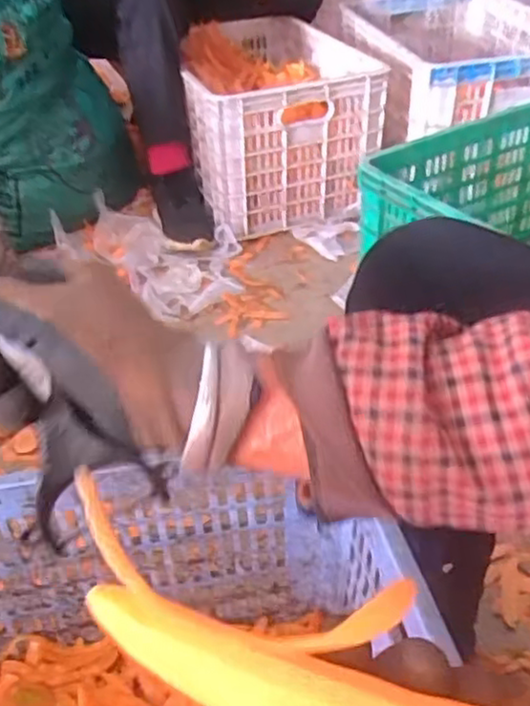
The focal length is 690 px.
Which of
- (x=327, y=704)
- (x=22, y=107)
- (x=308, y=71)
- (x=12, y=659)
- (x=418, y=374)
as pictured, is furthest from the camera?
(x=308, y=71)

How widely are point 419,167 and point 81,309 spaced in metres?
0.856

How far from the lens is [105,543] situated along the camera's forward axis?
0.240 metres

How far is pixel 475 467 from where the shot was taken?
282mm

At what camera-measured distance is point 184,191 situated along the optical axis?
4.318ft

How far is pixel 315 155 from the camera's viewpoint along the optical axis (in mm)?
1282

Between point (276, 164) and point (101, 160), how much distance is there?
1.127 ft

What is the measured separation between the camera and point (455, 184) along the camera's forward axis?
110.2 centimetres

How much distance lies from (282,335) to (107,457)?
81.5 centimetres

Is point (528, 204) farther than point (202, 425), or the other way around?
point (528, 204)

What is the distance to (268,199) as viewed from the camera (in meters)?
1.301

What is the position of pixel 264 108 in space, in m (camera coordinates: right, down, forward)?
(-0.003, -0.422, 1.189)

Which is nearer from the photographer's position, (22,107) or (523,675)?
(523,675)

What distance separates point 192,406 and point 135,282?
3.126ft

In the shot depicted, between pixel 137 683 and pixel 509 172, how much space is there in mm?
951

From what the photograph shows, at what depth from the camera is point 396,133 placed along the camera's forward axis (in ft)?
4.633

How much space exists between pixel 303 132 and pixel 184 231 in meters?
0.278

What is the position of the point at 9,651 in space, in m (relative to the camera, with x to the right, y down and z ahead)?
(-0.248, 0.288, 0.653)

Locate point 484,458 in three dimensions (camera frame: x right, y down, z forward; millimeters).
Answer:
(88, 42, 284)

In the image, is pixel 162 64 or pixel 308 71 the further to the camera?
pixel 308 71

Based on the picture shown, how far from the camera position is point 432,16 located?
164.9 cm

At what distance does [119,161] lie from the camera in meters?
1.378

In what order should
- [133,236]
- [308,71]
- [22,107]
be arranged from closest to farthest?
[22,107] < [133,236] < [308,71]
